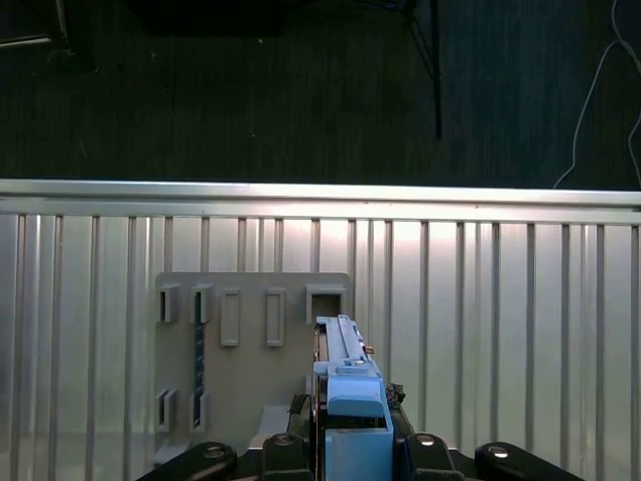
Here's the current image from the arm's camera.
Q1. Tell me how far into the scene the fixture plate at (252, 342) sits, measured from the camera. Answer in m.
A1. 0.417 m

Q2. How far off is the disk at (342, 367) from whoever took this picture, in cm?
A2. 14.5 cm

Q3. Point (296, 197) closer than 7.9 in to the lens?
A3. no

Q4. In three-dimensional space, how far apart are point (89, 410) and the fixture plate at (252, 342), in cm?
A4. 19.2 cm

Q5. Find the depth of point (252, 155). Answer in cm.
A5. 124.4 cm

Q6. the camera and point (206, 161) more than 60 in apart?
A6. no

